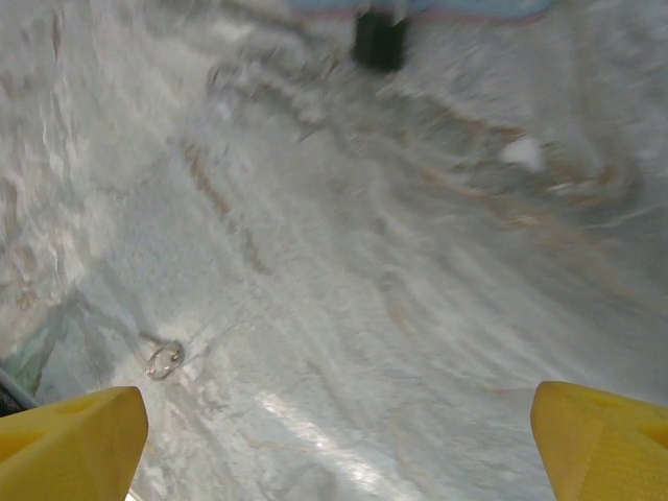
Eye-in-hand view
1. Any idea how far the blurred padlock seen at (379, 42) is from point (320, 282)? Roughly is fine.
15 cm
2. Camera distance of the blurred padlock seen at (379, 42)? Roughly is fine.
24 cm
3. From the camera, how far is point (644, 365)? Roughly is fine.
19 cm
